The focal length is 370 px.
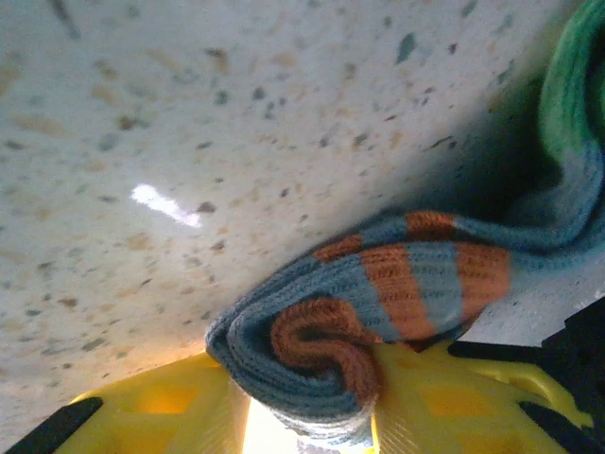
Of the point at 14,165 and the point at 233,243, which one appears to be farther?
the point at 233,243

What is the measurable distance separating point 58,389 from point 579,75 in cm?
12.4

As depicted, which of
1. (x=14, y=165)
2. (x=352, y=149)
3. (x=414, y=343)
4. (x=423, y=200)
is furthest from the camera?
(x=414, y=343)

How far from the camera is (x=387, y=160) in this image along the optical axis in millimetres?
72

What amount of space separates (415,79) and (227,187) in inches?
1.43

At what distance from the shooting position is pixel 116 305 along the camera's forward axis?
2.52 inches

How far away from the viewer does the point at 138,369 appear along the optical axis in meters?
0.079

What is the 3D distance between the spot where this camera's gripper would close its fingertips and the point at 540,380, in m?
0.072

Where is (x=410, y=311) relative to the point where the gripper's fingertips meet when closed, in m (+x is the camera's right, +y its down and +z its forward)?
(0.027, -0.012, 0.002)

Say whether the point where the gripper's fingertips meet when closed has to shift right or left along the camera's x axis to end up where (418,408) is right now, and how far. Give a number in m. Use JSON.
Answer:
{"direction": "right", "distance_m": 0.018}

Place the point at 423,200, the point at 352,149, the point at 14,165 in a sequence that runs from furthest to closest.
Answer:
the point at 423,200, the point at 352,149, the point at 14,165

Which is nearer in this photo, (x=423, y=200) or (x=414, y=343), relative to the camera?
(x=423, y=200)

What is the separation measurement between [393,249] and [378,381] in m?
0.028

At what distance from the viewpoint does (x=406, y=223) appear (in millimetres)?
84

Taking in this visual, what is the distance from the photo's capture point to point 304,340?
0.084 metres

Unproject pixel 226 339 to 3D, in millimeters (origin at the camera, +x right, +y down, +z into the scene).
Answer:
(-17, 25, 83)

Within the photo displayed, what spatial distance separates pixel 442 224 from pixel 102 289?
71 mm

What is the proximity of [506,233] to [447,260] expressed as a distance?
1.8 centimetres

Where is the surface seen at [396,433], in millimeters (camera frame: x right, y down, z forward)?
(16, 36, 64)

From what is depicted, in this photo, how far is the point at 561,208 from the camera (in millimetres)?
93

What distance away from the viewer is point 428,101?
0.218 ft

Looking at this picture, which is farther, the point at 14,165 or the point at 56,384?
the point at 56,384

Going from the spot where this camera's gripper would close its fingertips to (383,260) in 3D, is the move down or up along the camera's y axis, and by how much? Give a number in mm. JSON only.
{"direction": "up", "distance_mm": 27}

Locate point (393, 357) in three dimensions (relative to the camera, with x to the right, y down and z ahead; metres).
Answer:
(0.020, 0.029, 0.080)

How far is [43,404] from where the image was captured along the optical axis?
0.237 ft

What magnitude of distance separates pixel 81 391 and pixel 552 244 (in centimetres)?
11.5

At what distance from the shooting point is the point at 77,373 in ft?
0.233
